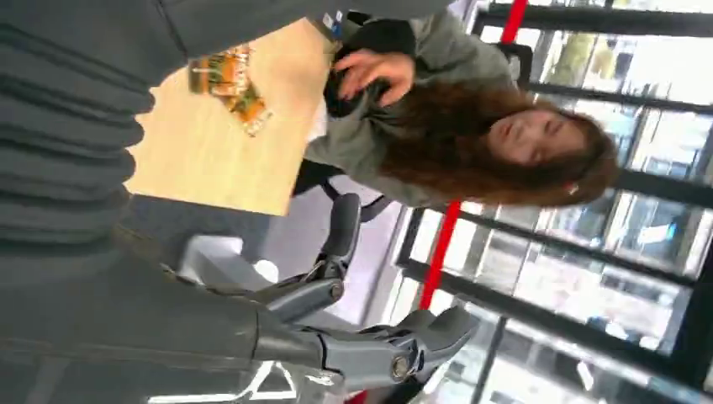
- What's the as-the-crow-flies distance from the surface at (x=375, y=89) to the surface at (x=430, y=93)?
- About 0.112 metres.
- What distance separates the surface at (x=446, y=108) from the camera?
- About 0.725 metres.
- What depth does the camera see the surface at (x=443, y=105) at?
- About 0.726 metres.
